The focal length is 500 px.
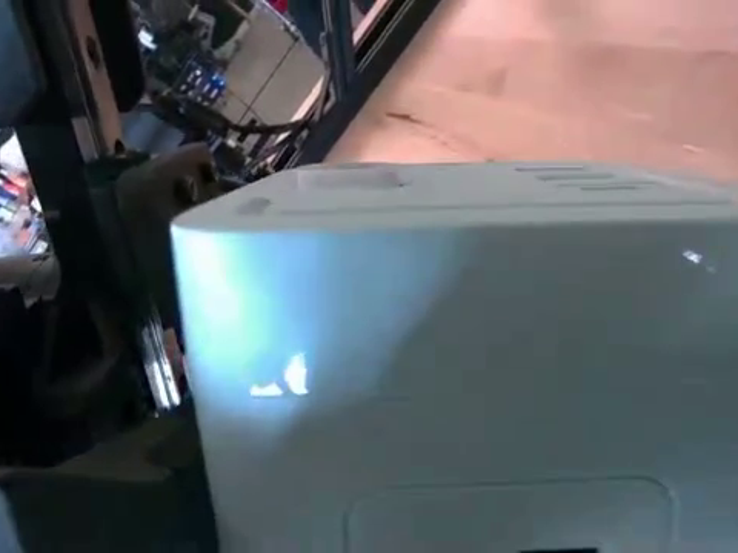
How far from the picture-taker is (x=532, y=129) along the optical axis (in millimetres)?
284

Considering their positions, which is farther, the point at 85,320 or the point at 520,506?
the point at 85,320

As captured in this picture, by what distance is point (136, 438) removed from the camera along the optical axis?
6.8 cm

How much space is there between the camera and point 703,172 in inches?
7.32

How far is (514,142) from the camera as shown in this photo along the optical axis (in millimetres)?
291

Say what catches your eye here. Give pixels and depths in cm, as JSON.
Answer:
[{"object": "cube", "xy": [503, 354], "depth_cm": 4.4}]

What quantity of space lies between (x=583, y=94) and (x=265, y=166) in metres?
0.341

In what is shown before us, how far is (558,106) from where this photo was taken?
27.5 centimetres

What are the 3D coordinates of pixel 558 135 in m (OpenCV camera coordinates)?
(0.104, -0.077, 0.264)

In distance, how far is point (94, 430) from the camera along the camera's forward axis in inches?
4.72

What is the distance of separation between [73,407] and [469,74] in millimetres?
345

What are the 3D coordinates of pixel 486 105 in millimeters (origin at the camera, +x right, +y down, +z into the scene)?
(81, -117, 335)

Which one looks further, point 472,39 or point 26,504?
point 472,39

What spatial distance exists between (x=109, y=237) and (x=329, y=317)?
0.308 ft

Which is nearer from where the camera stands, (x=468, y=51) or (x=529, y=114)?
(x=529, y=114)

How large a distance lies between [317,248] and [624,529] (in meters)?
0.043

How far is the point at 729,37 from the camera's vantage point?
20.6cm

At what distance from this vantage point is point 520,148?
0.933 ft
